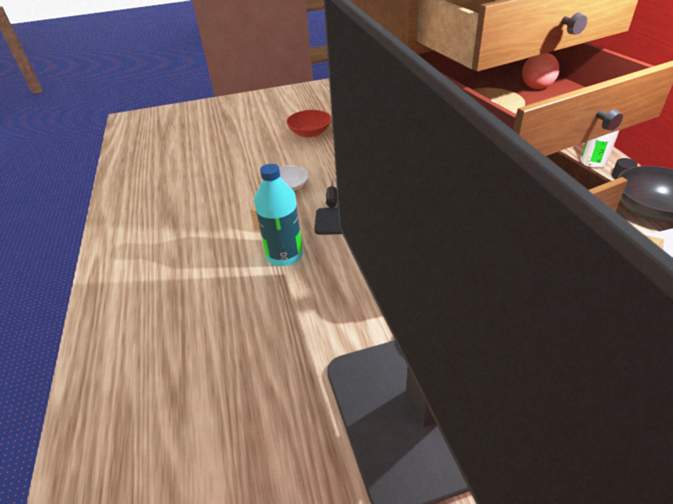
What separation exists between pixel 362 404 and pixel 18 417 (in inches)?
46.88

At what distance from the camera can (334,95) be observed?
0.589 meters

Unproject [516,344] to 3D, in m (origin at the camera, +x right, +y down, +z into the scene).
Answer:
(0.112, 0.058, 0.299)

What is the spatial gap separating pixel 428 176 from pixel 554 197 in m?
0.147

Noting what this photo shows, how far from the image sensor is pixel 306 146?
1.148 meters

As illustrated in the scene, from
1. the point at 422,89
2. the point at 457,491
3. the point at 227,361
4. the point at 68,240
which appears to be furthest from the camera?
the point at 68,240

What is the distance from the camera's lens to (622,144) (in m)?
1.259

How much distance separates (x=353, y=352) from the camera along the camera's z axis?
2.236 ft

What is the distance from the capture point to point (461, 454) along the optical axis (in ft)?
1.472

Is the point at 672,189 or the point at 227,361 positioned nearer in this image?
the point at 227,361

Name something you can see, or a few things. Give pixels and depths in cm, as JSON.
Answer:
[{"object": "bowl", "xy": [309, 123], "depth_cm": 122.0}, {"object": "bottle", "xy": [278, 218], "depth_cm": 77.0}, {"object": "ball", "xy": [540, 70], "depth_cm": 77.5}, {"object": "monitor", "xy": [489, 301], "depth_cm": 32.1}]

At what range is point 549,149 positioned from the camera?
2.145 ft

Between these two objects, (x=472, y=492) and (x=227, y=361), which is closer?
(x=472, y=492)

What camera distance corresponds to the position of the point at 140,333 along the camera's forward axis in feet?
2.443

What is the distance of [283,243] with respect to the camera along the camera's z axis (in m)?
0.804

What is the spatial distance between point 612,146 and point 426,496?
800 mm

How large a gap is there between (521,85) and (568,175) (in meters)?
0.685

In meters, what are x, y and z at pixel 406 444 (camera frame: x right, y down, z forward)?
(0.084, 0.231, 0.576)
